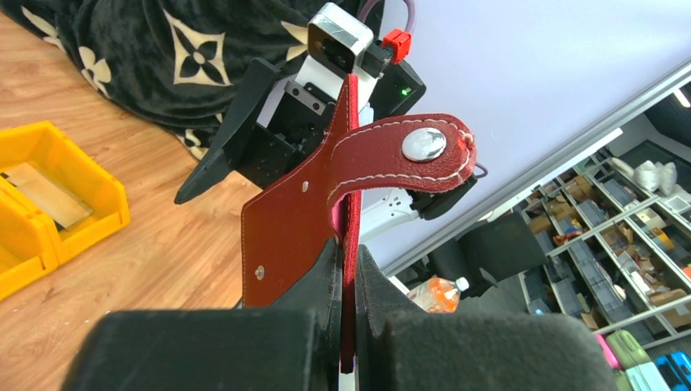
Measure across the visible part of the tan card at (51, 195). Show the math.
True size: about 11.6 cm
Endpoints: (18, 165), (79, 221)
Apparent size = sqrt((79 - 18)^2 + (221 - 165)^2) = 83 px
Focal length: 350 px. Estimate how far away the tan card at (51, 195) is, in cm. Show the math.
Depth = focal length * true size / apparent size = 350 * 11.6 / 83 = 48.9 cm
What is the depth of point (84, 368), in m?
0.030
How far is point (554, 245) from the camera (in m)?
5.166
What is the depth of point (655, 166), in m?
4.454
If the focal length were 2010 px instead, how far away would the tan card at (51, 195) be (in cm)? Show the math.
Depth = focal length * true size / apparent size = 2010 * 11.6 / 83 = 280.9 cm
